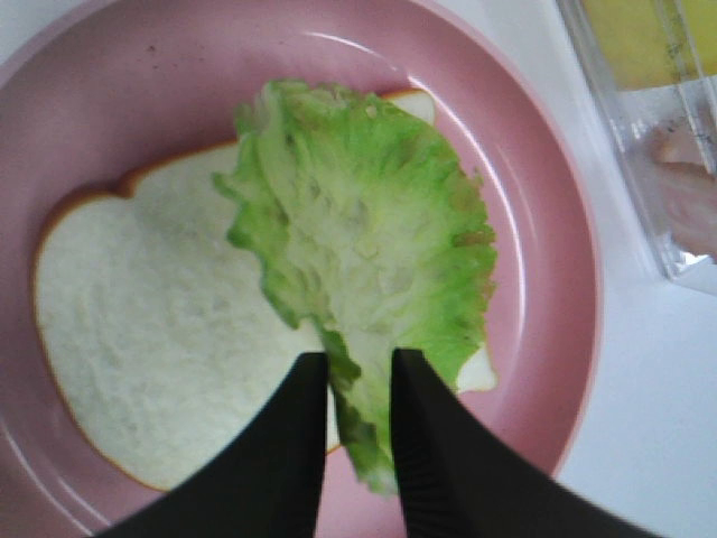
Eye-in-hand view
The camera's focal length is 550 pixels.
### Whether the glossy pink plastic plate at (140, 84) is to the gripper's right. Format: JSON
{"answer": false}

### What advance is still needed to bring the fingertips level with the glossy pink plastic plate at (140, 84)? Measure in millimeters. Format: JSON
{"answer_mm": 68}

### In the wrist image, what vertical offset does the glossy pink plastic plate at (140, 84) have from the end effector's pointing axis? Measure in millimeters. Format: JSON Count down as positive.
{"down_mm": -58}

